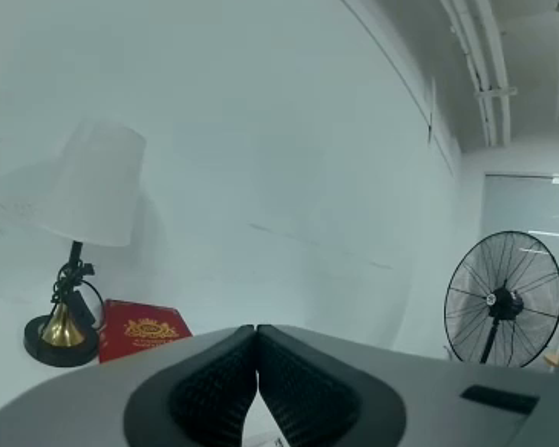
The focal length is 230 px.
Guess how far the spot at (135, 91) is from the lens. Report lengths in inches. Round it. Answer: 15 inches or so.
Guess how far the spot at (109, 189) is from the lens. Report lengths in inches. Round it. Answer: 10 inches or so.
Guess how far the spot at (209, 110) is from the lens. Report lengths in inches. Round it. Answer: 20 inches or so.
Guess how far the spot at (426, 187) is from the lens. Report lengths in inches. Round it. Answer: 57 inches or so.
